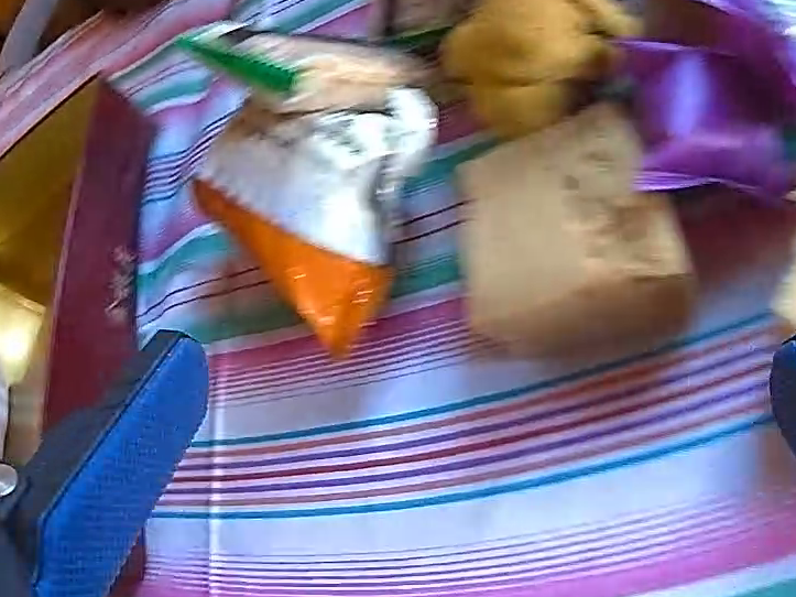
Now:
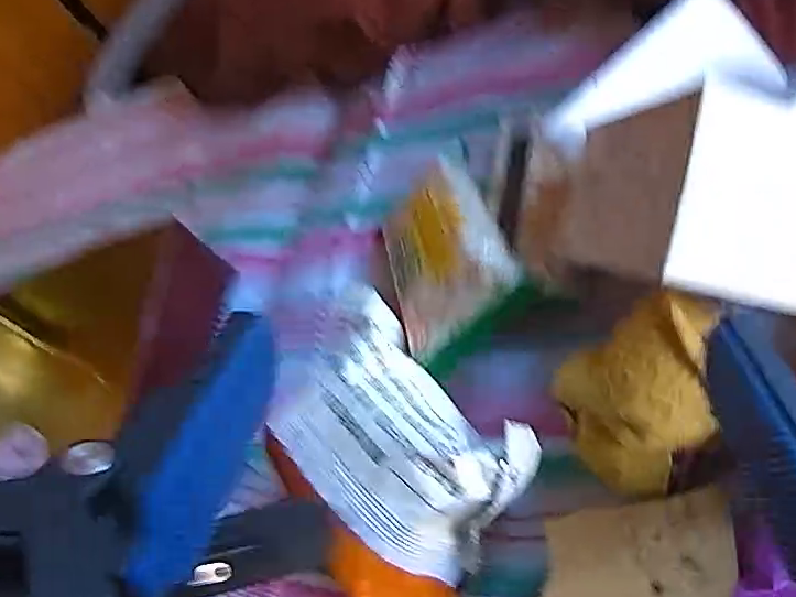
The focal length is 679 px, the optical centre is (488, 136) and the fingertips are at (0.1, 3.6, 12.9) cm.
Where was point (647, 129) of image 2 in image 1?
out of view
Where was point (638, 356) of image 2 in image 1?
[508, 1]
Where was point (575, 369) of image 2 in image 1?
[458, 37]
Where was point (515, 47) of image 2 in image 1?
out of view
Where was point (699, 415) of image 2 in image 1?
[577, 35]
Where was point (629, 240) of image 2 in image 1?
out of view
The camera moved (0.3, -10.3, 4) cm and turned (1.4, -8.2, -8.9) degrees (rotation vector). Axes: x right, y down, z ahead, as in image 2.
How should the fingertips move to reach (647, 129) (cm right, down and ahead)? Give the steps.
Match in image 1: out of view, so can't triangulate
Depth by eye ≈ 19.1 cm
Right of the camera = (x − centre x) × depth ÷ focal length = (647 − 488) × 19.1 ÷ 679 = 4.5 cm
Down from the camera = (y − centre y) × depth ÷ focal length = (129 − 136) × 19.1 ÷ 679 = -0.2 cm
Offset = (right, down, depth) − fingertips = (4.5, -0.2, 19.1) − (0.1, 3.6, 12.9) = (4.4, -3.8, 6.2) cm
Would closing now pinch that exact spot? no
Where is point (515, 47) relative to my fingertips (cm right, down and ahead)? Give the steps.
Match in image 1: out of view, so can't triangulate
Depth by eye ≈ 37.9 cm
Right of the camera = (x − centre x) × depth ÷ focal length = (515 − 488) × 37.9 ÷ 679 = 1.5 cm
Down from the camera = (y − centre y) × depth ÷ focal length = (47 − 136) × 37.9 ÷ 679 = -5.0 cm
Offset = (right, down, depth) − fingertips = (1.5, -5.0, 37.9) − (0.1, 3.6, 12.9) = (1.4, -8.6, 25.0) cm
Would closing now pinch that exact spot? no
